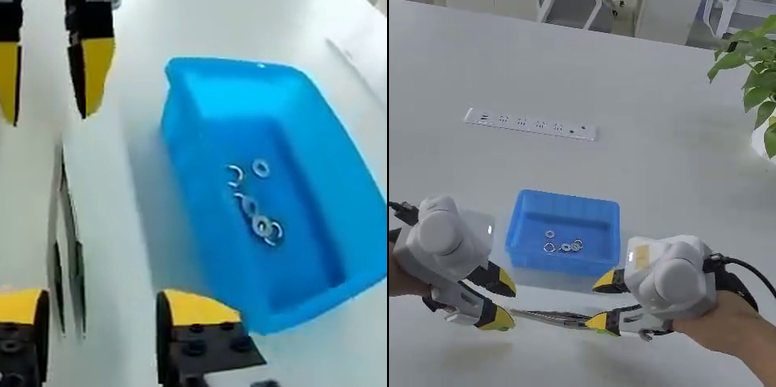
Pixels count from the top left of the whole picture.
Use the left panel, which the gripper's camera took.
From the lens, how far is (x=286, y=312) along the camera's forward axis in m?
0.12

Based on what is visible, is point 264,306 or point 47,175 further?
point 47,175

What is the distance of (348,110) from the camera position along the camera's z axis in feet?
1.10

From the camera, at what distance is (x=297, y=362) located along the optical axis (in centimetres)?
16.8

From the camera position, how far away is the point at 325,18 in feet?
1.68

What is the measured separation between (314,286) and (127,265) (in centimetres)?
12.2

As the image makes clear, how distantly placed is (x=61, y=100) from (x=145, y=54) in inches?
3.92

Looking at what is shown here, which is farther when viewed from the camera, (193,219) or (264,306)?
(193,219)

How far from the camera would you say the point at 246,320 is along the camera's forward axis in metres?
0.13

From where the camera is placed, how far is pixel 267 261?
7.68 inches

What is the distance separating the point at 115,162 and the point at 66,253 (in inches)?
2.73

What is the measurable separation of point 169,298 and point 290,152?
18.1 centimetres

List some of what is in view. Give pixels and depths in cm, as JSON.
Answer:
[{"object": "washers", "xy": [262, 228], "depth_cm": 20.5}, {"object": "tweezers", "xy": [74, 249], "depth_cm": 16.1}]

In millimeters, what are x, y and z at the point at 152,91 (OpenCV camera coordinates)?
(-31, -82, 247)

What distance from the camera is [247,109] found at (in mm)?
248

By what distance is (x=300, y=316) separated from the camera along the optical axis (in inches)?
4.96

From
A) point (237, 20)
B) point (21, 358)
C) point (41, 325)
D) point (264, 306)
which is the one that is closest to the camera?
point (21, 358)

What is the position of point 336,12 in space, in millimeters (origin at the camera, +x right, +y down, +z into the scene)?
(343, -366, 570)
